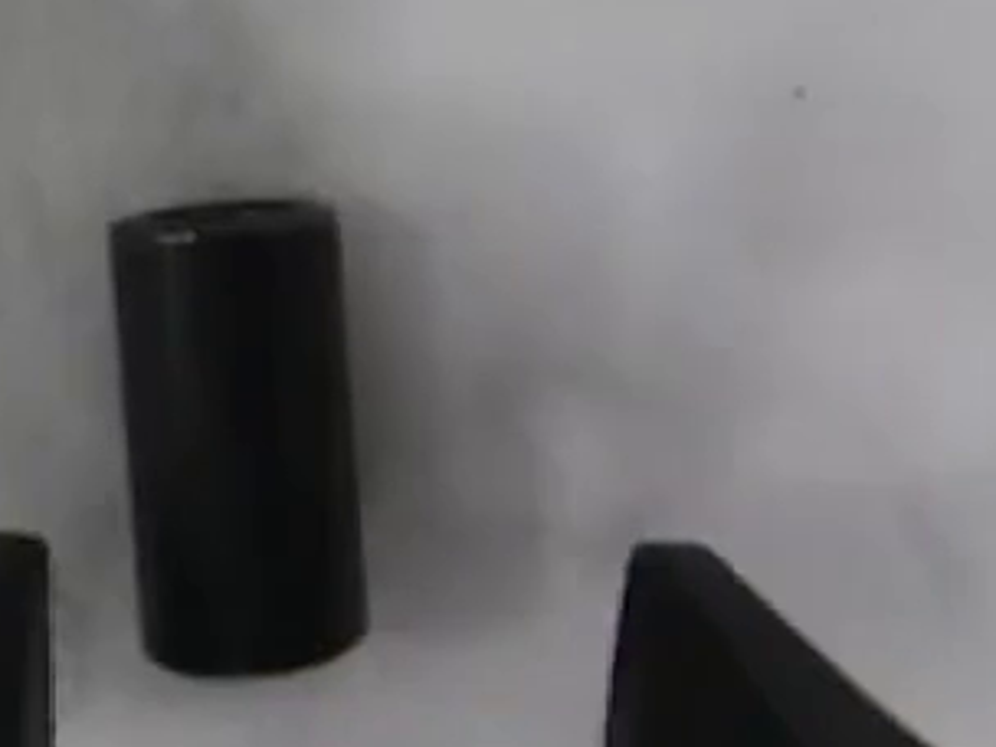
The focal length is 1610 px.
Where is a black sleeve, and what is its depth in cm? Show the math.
Location: (240, 437)
Endpoints: (221, 201), (260, 677)
Size in pixels = √((260 − 221)² + (677 − 201)²) = 478 px
Real size ≈ 3.5 cm
Depth = focal length × real size ÷ size in pixels = 1610 × 3.5 ÷ 478 = 11.8 cm
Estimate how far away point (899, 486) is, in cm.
14.0
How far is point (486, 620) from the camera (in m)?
0.14
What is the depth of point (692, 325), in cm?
13.6
